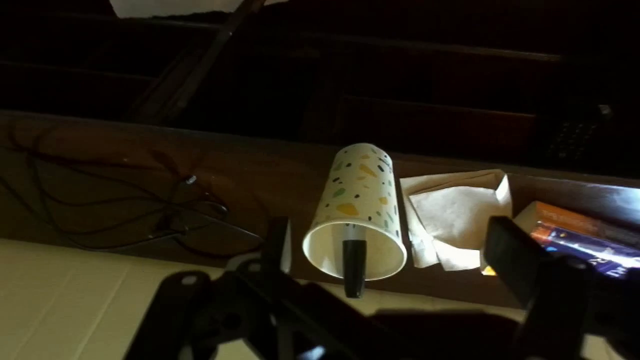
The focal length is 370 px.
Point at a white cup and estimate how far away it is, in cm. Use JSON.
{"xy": [359, 193], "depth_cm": 30.5}
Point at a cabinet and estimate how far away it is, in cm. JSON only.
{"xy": [280, 174], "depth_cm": 42.0}
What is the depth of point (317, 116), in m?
0.433
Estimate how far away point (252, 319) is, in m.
0.115
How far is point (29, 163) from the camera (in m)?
0.463
